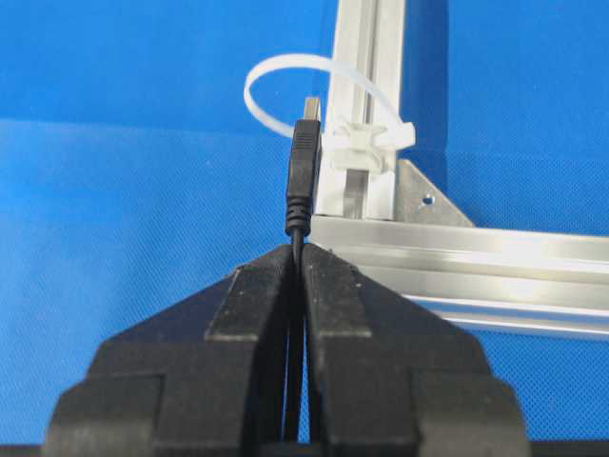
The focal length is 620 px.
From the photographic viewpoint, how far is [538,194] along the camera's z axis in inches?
10.03

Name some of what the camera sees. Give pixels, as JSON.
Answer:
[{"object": "wire", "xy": [303, 171]}]

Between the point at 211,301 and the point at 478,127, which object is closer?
the point at 211,301

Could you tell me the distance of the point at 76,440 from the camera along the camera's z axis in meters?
0.064

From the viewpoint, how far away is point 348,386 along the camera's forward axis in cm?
7.2

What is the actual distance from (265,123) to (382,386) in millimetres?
162

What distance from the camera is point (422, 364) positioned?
7.6cm

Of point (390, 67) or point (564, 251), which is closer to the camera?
point (564, 251)

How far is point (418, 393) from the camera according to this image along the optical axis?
70 millimetres

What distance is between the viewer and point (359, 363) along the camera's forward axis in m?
0.076

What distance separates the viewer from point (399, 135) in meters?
0.227

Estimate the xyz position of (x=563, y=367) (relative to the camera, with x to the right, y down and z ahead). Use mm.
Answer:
(94, 47, 222)

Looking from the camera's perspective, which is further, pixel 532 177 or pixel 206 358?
pixel 532 177

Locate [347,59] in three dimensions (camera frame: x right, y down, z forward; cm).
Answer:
(2.0, -7.5, 26.1)

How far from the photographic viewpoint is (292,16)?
308 millimetres

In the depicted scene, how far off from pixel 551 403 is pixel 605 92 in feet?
0.473

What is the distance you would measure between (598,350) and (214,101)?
0.629 feet

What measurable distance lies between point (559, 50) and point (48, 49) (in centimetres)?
24.8
